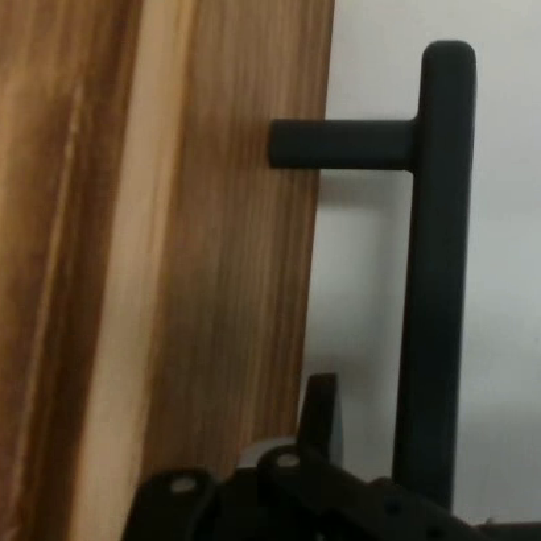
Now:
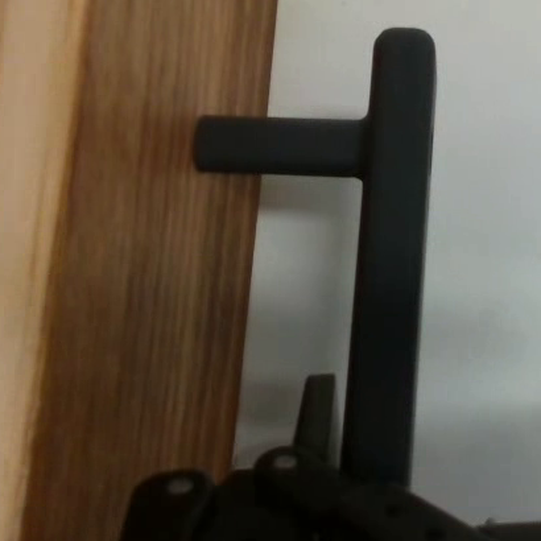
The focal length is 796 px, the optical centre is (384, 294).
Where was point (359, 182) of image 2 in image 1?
[410, 175]
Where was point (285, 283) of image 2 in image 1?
[342, 268]
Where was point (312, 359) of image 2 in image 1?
[367, 337]
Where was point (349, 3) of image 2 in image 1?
[398, 13]
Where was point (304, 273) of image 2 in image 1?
[359, 260]
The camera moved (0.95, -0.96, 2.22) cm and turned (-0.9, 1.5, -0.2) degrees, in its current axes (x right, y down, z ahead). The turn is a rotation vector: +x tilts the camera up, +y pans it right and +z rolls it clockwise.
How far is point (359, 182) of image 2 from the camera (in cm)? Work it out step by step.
Same point in image 1: (410, 175)
Lens distortion: small
Without the rotation = (410, 175) rotated by (0.9, -1.5, 0.2) degrees = (390, 162)
Parallax in x = 390 − 359 = 31 px
Pixels from centre = 390 − 384 = 6 px
Depth = (focal length × move right − pixels from centre × move ahead) ÷ parallax = (796 × 0.95 − 6 × 2.22) ÷ 31 = (756.2 − 13.32) ÷ 31 = 742.88 ÷ 31 = 24.0 cm
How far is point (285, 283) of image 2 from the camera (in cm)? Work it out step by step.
Same point in image 1: (342, 268)
Lens distortion: small
Without the rotation = (342, 268) rotated by (0.9, -1.5, 0.2) degrees = (321, 255)
Parallax in x = 321 − 285 = 36 px
Pixels from centre = 321 − 384 = -63 px
Depth = (focal length × move right − pixels from centre × move ahead) ÷ parallax = (796 × 0.95 − (-63) × 2.22) ÷ 36 = (756.2 − (-139.86)) ÷ 36 = 896.06 ÷ 36 = 24.9 cm
